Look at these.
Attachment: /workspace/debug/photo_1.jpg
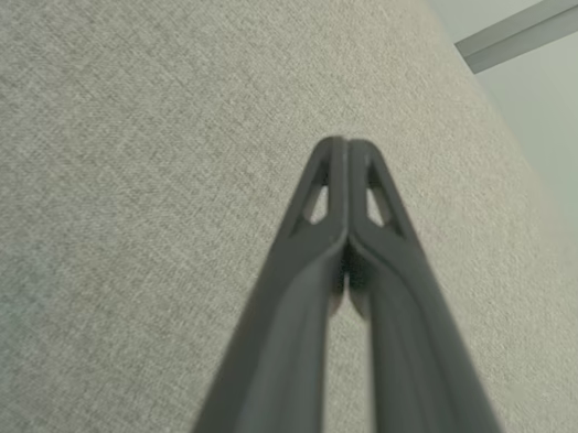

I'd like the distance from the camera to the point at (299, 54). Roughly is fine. 0.22 meters.
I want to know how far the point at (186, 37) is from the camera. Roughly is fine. 0.18 meters.
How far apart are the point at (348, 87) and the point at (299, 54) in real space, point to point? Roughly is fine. 0.04 meters.
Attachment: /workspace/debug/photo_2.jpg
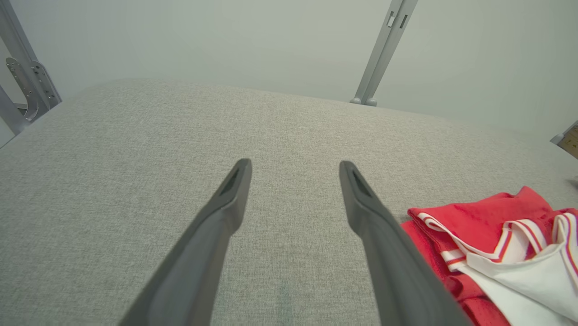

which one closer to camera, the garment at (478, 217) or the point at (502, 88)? The garment at (478, 217).
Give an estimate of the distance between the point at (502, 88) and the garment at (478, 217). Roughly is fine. 0.79 meters.
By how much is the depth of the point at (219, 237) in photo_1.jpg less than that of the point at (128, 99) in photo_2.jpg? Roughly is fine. 0.14 meters.
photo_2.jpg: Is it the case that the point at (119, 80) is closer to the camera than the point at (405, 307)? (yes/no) No.
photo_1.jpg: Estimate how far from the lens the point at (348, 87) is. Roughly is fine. 0.25 meters.
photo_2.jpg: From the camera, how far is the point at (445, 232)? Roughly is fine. 0.20 meters.
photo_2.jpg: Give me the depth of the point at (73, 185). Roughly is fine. 0.20 meters.
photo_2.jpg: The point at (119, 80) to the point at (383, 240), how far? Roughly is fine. 0.46 meters.
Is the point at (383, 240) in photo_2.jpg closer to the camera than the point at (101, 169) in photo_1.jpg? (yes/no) Yes.
